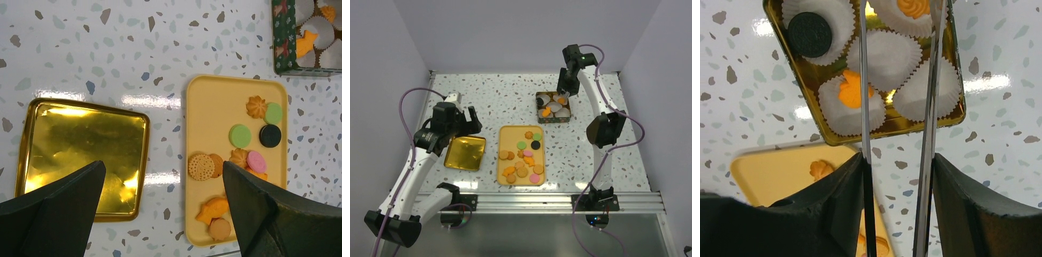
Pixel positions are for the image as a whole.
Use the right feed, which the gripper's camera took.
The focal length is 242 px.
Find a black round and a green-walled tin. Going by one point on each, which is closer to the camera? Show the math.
Black round: at (810, 34), depth ≈ 25.0 cm
Green-walled tin: at (896, 127), depth ≈ 28.8 cm
Comparison: 25.0 < 28.8
Closer to the camera: black round
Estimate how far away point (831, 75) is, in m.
0.278
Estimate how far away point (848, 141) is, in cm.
30.0
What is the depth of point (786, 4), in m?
0.233
